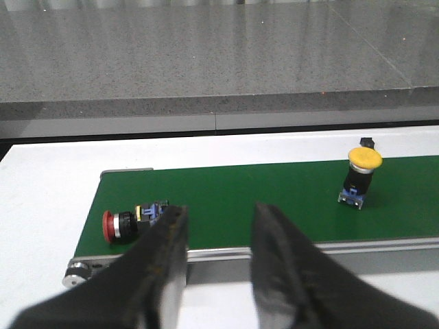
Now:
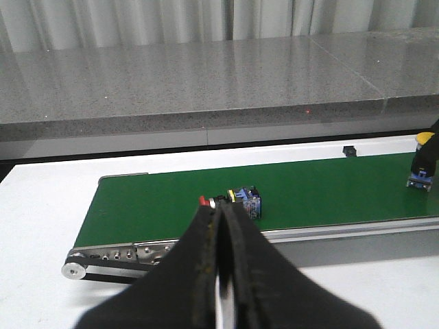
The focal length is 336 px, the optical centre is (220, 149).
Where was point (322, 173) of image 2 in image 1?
[340, 177]
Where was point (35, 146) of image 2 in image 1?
[33, 125]
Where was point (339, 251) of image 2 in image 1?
[353, 262]
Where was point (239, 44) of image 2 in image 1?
[252, 10]
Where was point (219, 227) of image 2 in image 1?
on the gripper
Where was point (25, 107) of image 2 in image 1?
[21, 82]
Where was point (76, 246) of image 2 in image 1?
[77, 255]
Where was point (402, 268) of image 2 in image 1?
[420, 285]
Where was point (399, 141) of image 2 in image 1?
[421, 133]
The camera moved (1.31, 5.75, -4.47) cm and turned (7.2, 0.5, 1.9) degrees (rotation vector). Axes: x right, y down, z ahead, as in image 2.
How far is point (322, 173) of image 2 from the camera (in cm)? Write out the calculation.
In image 1: (340, 177)
Lens distortion: small
With the camera's turn undone = (340, 177) rotated by (-7.2, -0.5, -1.9) degrees = (340, 216)
Parallax in y = 216 − 173 = 43 px
Pixels from centre = 216 − 149 = 67 px
Depth = (focal length × move down − pixels from centre × move ahead) ÷ parallax = (336 × 5.75 − 67 × (-4.47)) ÷ 43 = (1932 − (-299.49)) ÷ 43 = 2231.49 ÷ 43 = 51.9 cm
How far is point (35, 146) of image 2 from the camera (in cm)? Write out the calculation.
In image 1: (33, 125)
Lens distortion: small
With the camera's turn undone = (33, 125) rotated by (-7.2, -0.5, -1.9) degrees = (29, 174)
Parallax in y = 174 − 146 = 28 px
Pixels from centre = 174 − 149 = 25 px
Depth = (focal length × move down − pixels from centre × move ahead) ÷ parallax = (336 × 5.75 − 25 × (-4.47)) ÷ 28 = (1932 − (-111.75)) ÷ 28 = 2043.75 ÷ 28 = 73.0 cm
